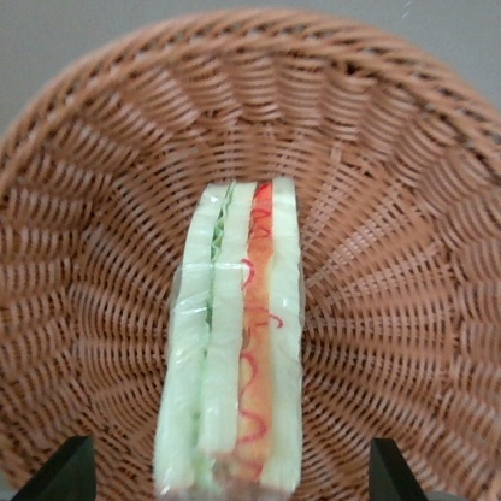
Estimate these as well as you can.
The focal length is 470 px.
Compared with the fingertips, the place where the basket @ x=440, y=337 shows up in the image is higher.
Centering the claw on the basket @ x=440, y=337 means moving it 10 centimeters right and 1 centimeter up.
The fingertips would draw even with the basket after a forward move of 9 centimeters.
